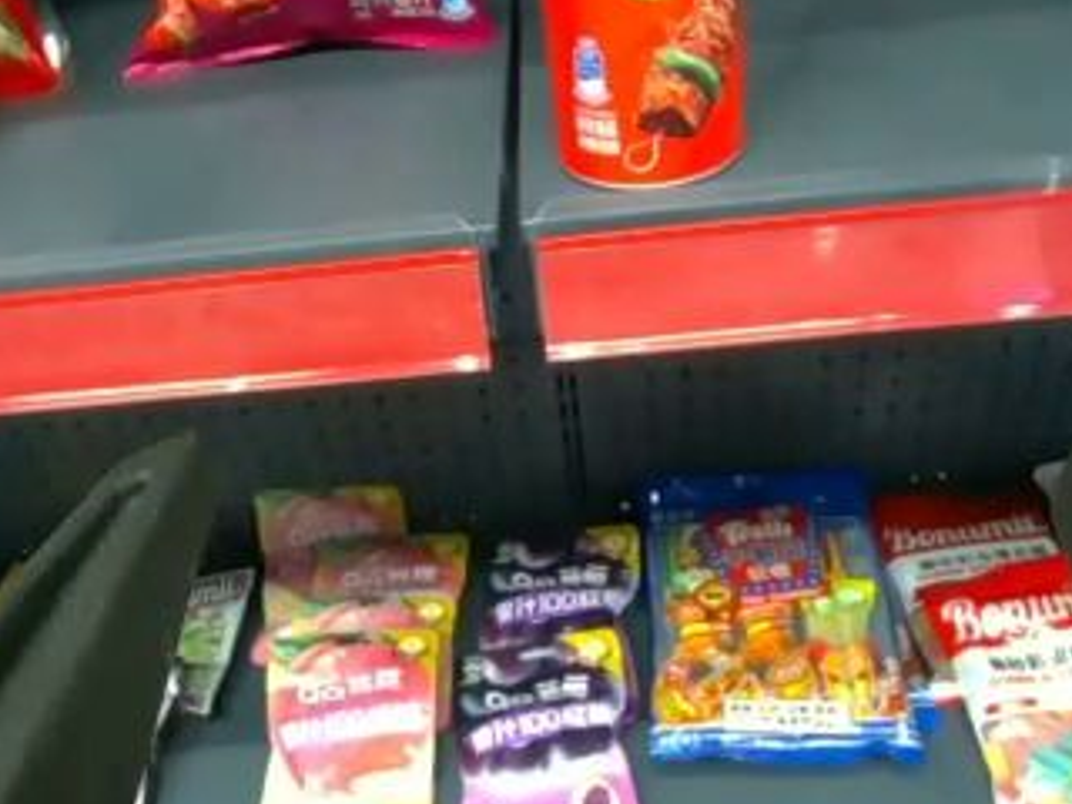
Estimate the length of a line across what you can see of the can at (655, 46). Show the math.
Actual size ≈ 6.2 cm
Edges: (547, 46), (742, 46)
Apparent size = 742 - 547 = 195 px
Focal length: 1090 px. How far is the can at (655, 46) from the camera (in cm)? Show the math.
Distance = focal length × actual size / apparent size = 1090 × 6.2 / 195 = 34.7 cm
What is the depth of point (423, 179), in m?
0.381
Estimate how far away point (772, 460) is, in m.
0.809
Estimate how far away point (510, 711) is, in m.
0.694
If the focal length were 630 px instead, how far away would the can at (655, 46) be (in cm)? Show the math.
Distance = focal length × actual size / apparent size = 630 × 6.2 / 195 = 20.0 cm
